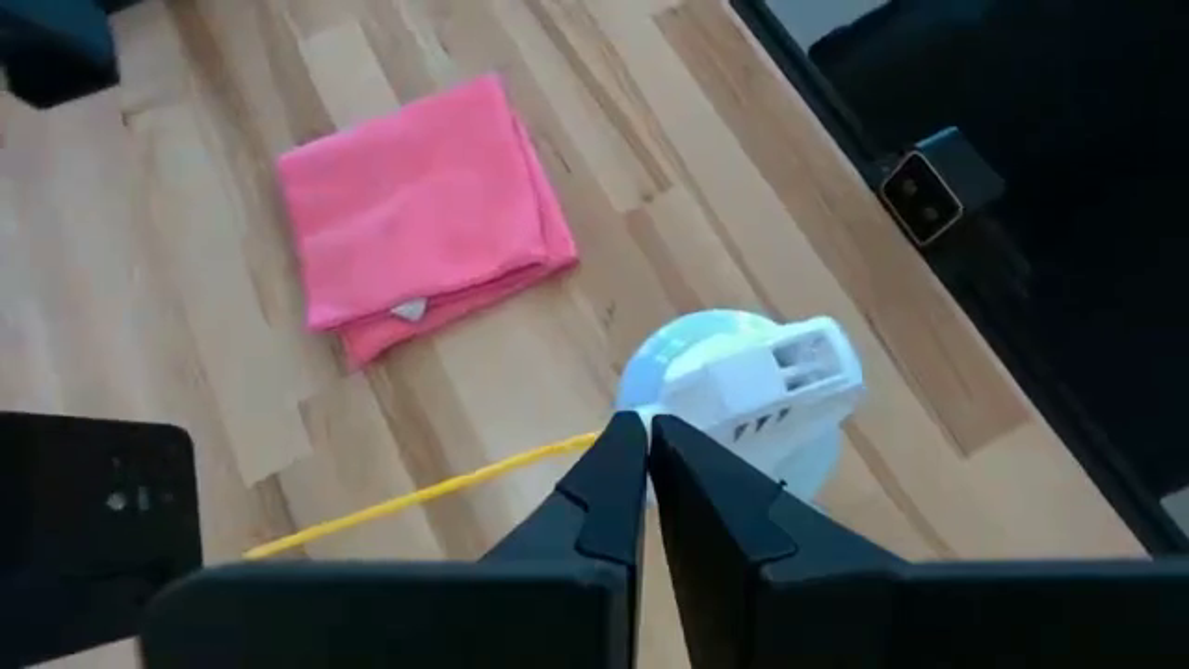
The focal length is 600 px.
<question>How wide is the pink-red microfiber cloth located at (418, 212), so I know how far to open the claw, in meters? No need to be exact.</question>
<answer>0.16 m</answer>
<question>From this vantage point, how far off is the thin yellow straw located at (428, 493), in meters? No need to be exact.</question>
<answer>0.33 m</answer>
